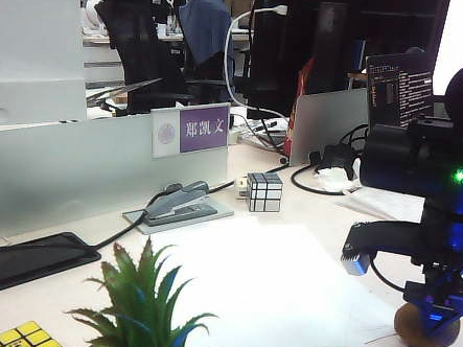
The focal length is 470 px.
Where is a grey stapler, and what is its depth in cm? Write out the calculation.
Pixel: (186, 203)
Opposite edges: (174, 191), (181, 220)
Apparent size = sqrt((181 - 174)**2 + (220 - 191)**2) = 30 px
Physical size ~ 5.0 cm
Depth = focal length * physical size / apparent size = 470 * 5.0 / 30 = 78.3 cm
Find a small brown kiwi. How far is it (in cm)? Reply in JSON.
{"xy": [407, 318], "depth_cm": 53.4}
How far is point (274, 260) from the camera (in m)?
0.721
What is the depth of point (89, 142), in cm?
77.9
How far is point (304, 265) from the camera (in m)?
0.712
